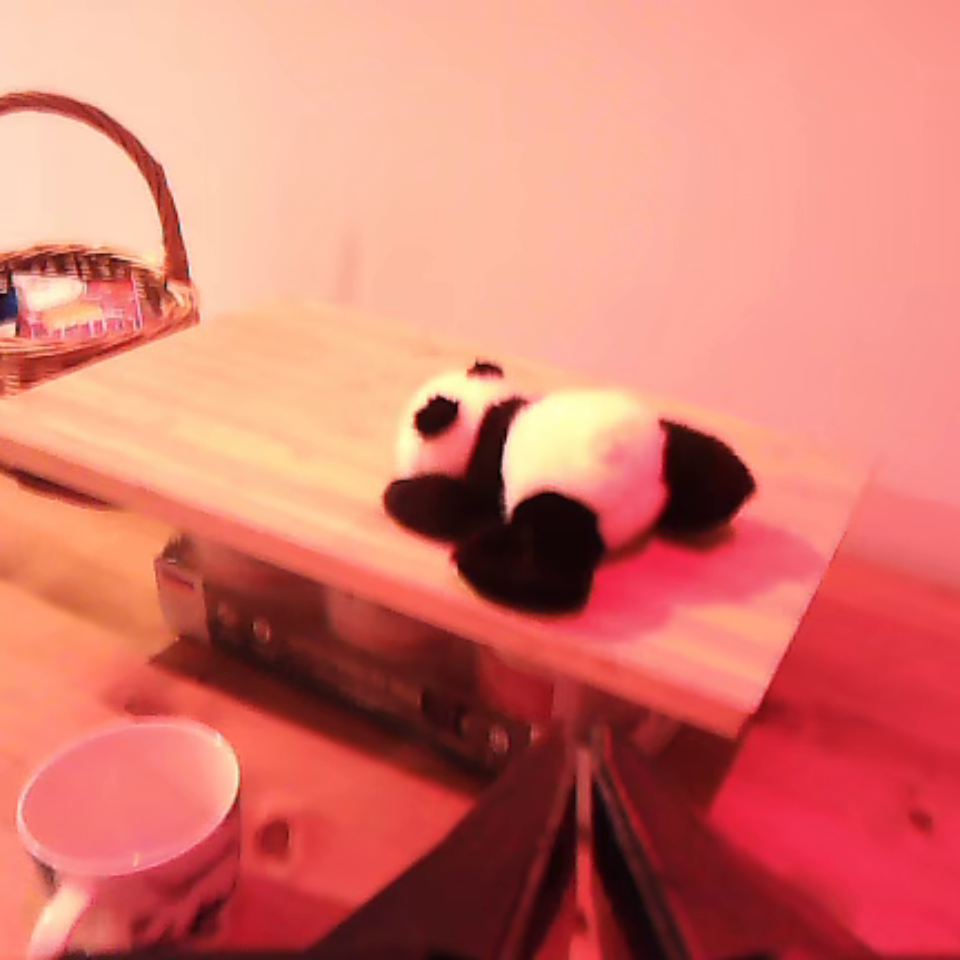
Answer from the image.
Prompt: Tell me the distance from the viewpoint to the panda at pixel (538, 487). Measure in cm. Leave out the unit.
Response: 46.7

Prompt: how long is the panda at pixel (538, 487) actually, not in the image
Measure in cm. Leave out the unit.
Response: 16.6

